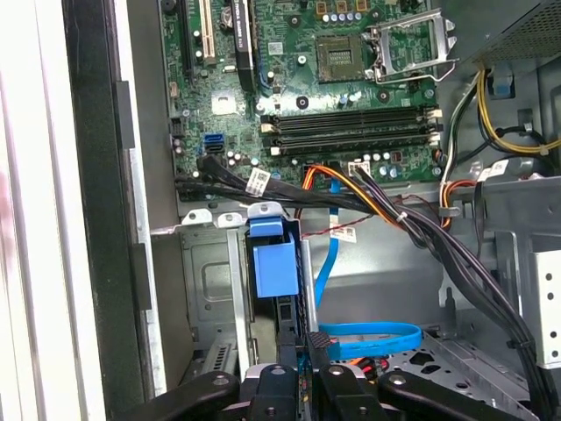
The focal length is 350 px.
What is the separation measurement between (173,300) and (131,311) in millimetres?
119

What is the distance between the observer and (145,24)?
0.262 metres

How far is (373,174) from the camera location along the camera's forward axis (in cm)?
31.9

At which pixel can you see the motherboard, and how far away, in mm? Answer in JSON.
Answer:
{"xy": [333, 88], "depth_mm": 317}

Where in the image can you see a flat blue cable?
(377, 347)

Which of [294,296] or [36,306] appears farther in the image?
[36,306]

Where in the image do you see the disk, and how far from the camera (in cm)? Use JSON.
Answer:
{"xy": [273, 264], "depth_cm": 17.6}

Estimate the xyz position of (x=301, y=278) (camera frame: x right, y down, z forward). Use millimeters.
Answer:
(12, 34, 186)

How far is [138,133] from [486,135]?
11.15 inches

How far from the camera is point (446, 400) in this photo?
96 millimetres

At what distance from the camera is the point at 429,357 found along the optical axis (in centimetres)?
29.0

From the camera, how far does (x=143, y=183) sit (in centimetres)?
16.4

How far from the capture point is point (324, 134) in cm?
31.0

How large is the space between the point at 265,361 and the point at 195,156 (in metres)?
0.195

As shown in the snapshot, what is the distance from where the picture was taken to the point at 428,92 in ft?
1.044

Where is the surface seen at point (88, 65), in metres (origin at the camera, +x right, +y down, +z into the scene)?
(-0.085, -0.067, 0.155)

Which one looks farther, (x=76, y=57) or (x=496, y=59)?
(x=496, y=59)

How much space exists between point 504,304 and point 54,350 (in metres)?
0.379

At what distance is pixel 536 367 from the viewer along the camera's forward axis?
7.89 inches

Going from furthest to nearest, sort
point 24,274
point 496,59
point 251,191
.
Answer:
point 24,274, point 496,59, point 251,191
